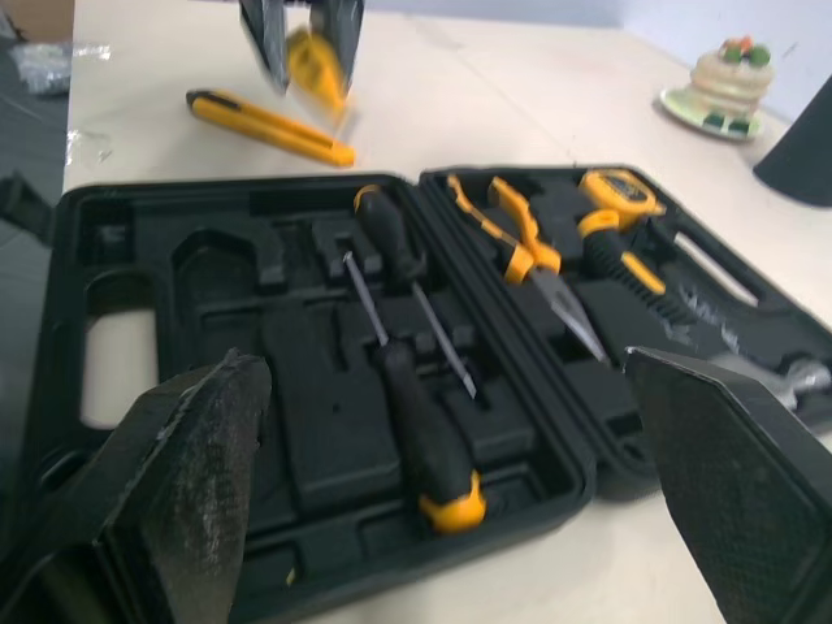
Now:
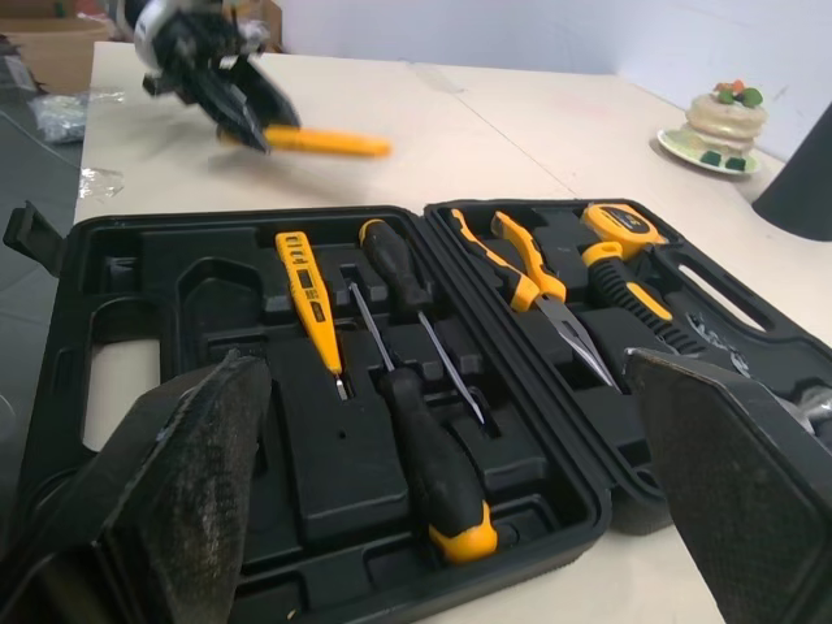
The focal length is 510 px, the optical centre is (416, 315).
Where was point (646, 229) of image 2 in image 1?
[644, 198]
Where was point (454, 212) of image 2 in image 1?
[450, 180]
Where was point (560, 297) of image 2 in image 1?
[555, 268]
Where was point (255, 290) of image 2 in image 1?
[249, 261]
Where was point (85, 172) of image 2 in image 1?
[71, 136]
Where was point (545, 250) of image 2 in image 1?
[541, 219]
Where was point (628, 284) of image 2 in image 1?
[623, 255]
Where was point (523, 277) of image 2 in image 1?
[518, 248]
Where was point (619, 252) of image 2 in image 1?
[615, 222]
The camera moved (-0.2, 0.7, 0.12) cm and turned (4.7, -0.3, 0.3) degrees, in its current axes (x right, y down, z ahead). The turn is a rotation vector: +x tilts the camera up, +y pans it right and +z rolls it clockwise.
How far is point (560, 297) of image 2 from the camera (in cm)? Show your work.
Same point in image 1: (555, 268)
Lens distortion: small
Without the rotation = (555, 268) rotated by (-4.7, 0.3, -0.3) degrees = (557, 309)
Disparity in y = 309 - 297 = 12 px
Pixels from centre = 309 - 315 = -6 px
Depth = (focal length * move down - pixels from centre * move ahead) / disparity = (510 * 0.7 - (-6) * 0.12) / 12 = (357 - (-0.72)) / 12 = 357.72 / 12 = 29.8 cm
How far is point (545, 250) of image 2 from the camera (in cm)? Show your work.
Same point in image 1: (541, 219)
Lens distortion: small
Without the rotation = (541, 219) rotated by (-4.7, 0.3, -0.3) degrees = (542, 261)
Disparity in y = 261 - 250 = 11 px
Pixels from centre = 261 - 315 = -54 px
Depth = (focal length * move down - pixels from centre * move ahead) / disparity = (510 * 0.7 - (-54) * 0.12) / 11 = (357 - (-6.48)) / 11 = 363.48 / 11 = 33.0 cm
